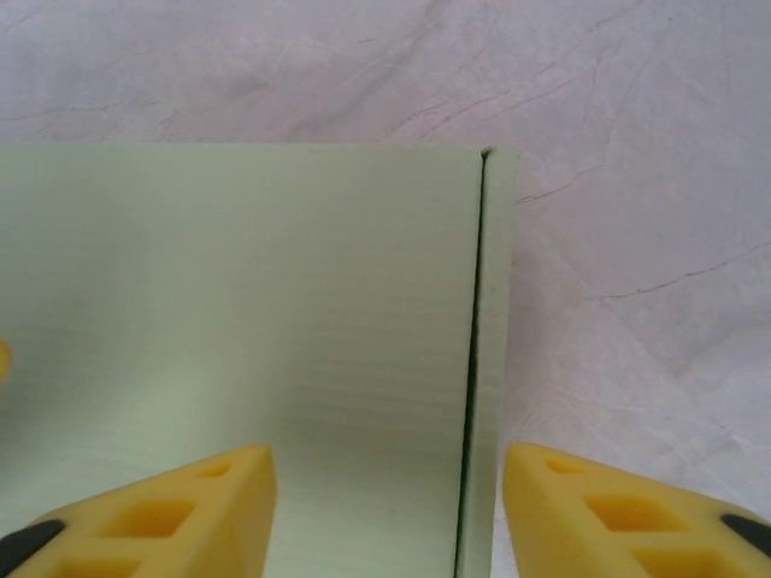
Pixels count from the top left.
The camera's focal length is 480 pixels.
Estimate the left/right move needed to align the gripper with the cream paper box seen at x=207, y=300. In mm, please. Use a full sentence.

Laterally, the cream paper box lies away from the gripper tips by 40 millimetres to the left.

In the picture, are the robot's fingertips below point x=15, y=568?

No.

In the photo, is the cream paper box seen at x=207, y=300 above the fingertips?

Yes.

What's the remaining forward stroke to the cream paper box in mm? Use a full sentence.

Along the tool axis, the cream paper box sits beyond the tool tip by 25 millimetres.

